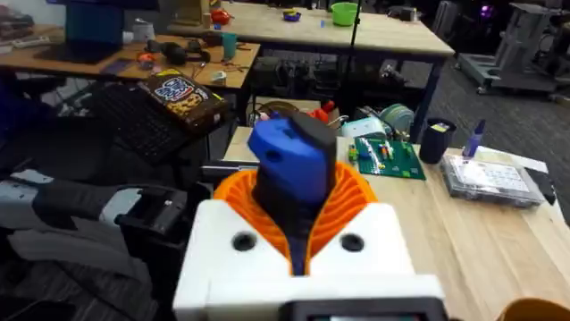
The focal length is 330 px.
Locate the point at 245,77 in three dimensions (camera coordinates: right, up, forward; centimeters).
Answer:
(-17.9, 37.5, 146.8)

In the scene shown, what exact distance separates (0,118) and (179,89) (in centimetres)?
109.9

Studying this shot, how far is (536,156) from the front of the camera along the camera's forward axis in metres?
2.449

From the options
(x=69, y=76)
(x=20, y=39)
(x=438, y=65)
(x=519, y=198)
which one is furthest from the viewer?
(x=438, y=65)

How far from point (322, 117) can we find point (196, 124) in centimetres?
45.5

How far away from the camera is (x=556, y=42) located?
11.831 ft

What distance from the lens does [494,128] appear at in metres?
2.796

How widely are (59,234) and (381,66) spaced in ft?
8.488

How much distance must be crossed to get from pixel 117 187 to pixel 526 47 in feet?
14.247

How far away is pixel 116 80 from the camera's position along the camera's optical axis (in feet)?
4.668

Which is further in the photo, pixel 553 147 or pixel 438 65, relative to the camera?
pixel 553 147

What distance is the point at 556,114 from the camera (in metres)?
3.072

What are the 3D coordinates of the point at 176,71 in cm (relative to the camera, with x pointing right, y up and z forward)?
(-34.3, 28.0, 103.3)

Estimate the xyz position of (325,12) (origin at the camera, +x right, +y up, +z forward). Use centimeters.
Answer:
(35.2, 128.8, 280.6)

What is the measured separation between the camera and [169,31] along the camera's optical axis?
2.080 m

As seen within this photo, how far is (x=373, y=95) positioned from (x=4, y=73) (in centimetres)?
203.3

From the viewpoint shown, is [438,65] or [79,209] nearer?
[79,209]

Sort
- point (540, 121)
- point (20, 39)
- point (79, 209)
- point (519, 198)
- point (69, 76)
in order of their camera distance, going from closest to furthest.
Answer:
point (79, 209)
point (519, 198)
point (69, 76)
point (20, 39)
point (540, 121)

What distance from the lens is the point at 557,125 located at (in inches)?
113.43

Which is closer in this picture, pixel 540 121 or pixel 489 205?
pixel 489 205

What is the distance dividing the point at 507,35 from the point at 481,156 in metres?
3.598

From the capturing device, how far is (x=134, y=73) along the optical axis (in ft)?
4.706

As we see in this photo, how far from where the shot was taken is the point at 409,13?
2.690 m
